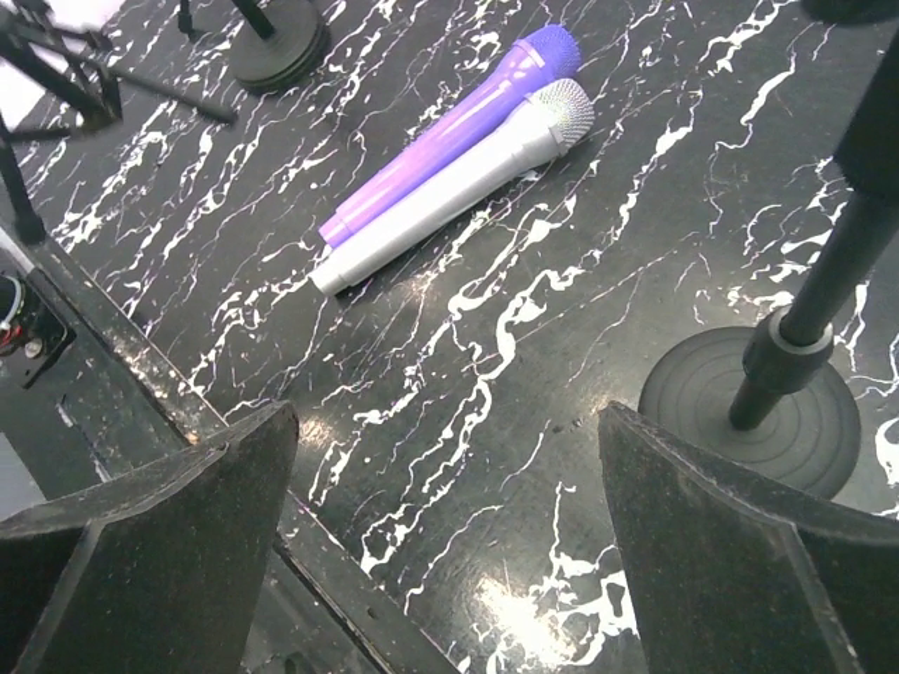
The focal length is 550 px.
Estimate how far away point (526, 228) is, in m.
0.40
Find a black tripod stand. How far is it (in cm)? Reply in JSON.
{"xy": [781, 385], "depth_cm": 19.7}
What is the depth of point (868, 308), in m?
0.31
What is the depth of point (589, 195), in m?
0.39
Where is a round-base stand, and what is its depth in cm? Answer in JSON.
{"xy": [806, 445], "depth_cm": 28.0}
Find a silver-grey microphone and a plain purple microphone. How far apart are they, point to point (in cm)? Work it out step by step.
Silver-grey microphone: at (541, 129), depth: about 37.3 cm
Plain purple microphone: at (544, 56), depth: about 38.9 cm
Difference across the image: about 5.9 cm
Depth difference = 38.9 - 37.3 = 1.6 cm
Straight-line distance = sqrt(difference across the image^2 + depth difference^2) = sqrt(5.9^2 + 1.6^2) = 6.1 cm
